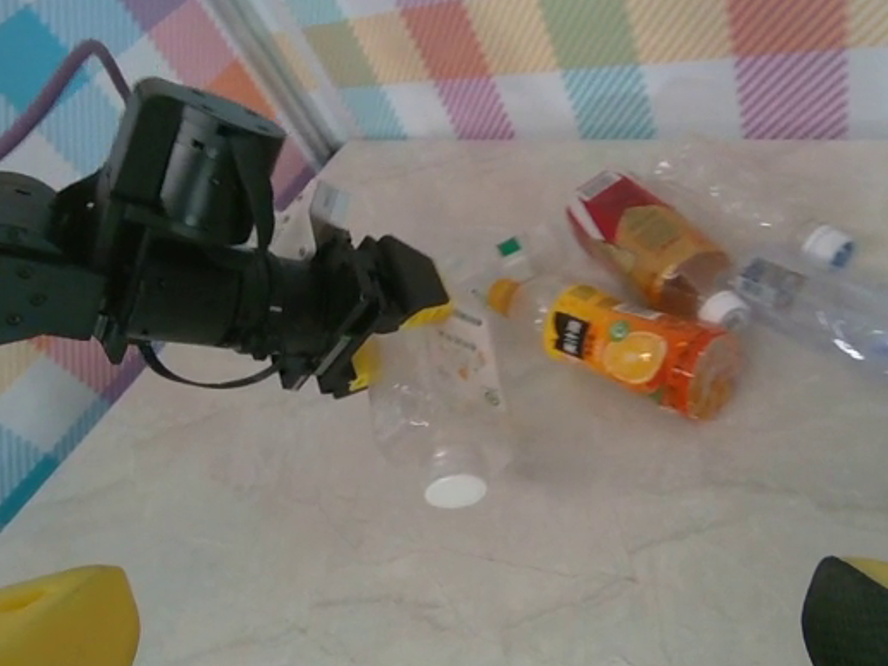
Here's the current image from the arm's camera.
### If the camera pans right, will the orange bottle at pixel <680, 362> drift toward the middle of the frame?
Yes

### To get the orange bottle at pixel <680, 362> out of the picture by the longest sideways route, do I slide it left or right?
Left

